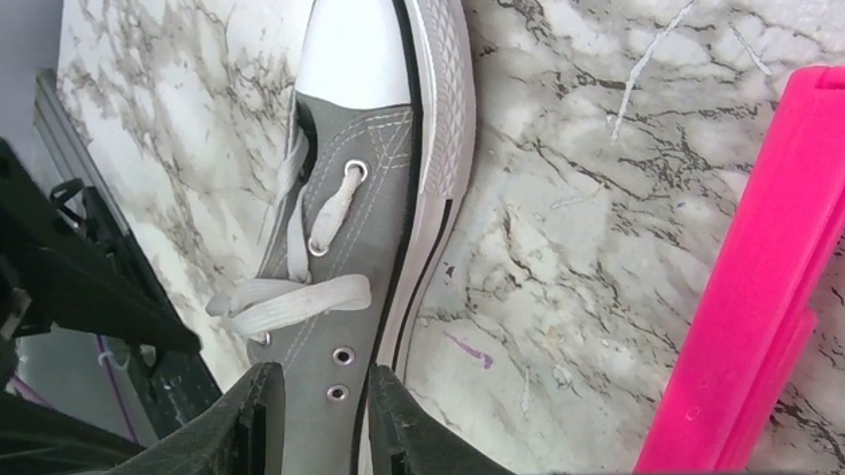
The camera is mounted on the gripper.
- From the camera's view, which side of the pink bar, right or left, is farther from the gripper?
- right
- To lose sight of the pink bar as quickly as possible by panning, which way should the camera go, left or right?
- left
